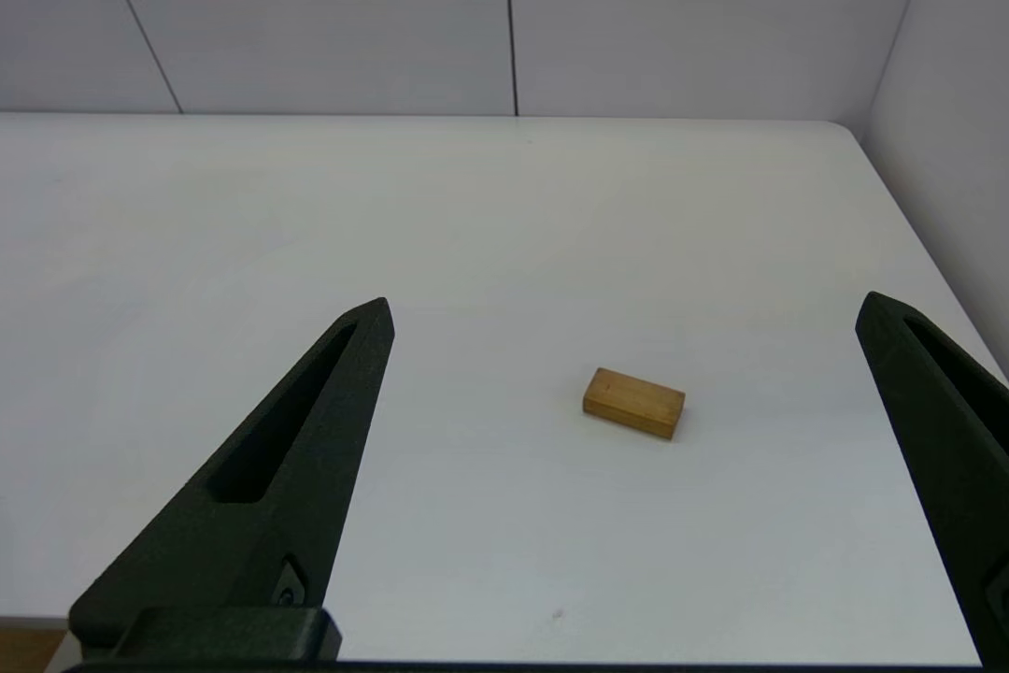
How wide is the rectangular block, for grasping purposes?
3.0 centimetres
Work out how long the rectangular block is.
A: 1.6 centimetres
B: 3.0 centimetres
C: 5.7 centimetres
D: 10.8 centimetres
C
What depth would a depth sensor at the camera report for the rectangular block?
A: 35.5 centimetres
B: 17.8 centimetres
A
